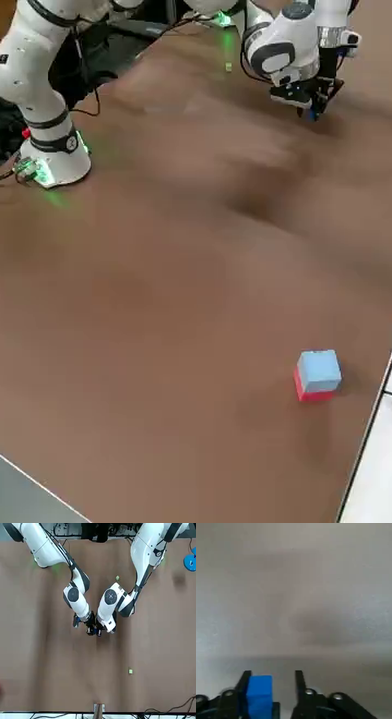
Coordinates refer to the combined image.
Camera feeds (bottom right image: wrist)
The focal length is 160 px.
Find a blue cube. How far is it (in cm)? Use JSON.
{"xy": [260, 692], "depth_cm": 11.8}
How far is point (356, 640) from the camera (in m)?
0.184
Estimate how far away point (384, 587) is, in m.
0.158
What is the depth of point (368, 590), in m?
0.161
